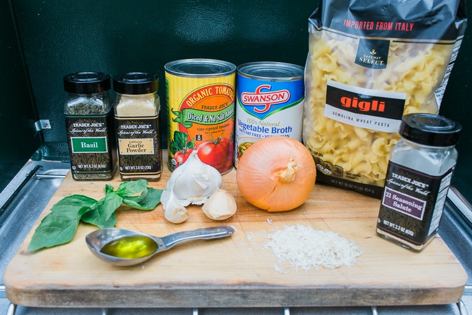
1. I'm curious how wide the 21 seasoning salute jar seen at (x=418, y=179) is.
2.0 in
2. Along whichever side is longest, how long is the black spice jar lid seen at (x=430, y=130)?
1.8 in
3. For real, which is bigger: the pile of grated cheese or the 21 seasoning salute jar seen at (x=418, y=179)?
The 21 seasoning salute jar
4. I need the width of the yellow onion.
2.9 in
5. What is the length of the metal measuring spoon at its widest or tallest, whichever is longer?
4.7 in
